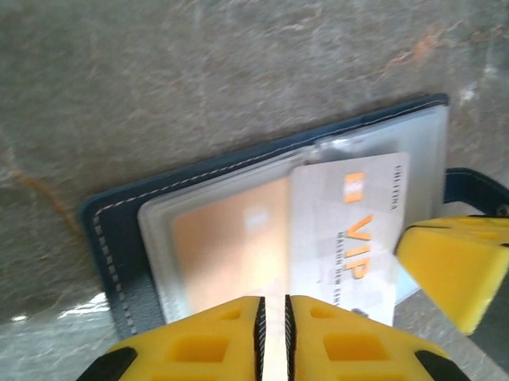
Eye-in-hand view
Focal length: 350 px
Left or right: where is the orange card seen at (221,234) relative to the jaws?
Going by the photo, left.
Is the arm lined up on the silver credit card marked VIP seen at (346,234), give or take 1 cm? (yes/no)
no
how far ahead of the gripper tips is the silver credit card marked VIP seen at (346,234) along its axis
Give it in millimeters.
I'd say 44 mm.
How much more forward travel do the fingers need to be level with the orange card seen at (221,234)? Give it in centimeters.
The orange card seen at (221,234) is 2.2 cm ahead.
